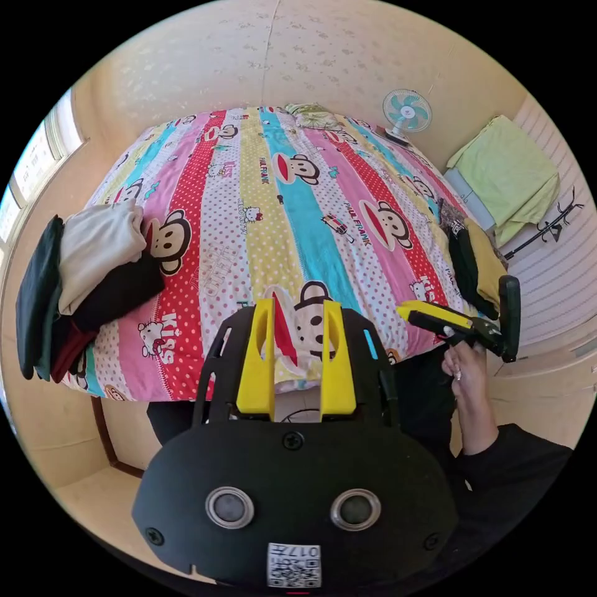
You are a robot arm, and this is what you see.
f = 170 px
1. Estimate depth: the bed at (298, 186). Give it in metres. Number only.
0.443
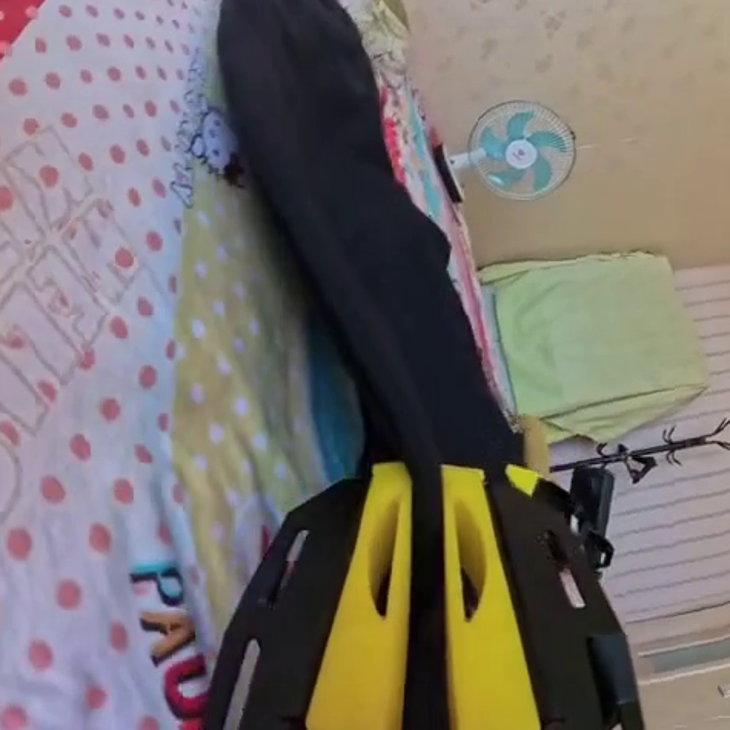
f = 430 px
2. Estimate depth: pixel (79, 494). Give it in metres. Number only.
0.114
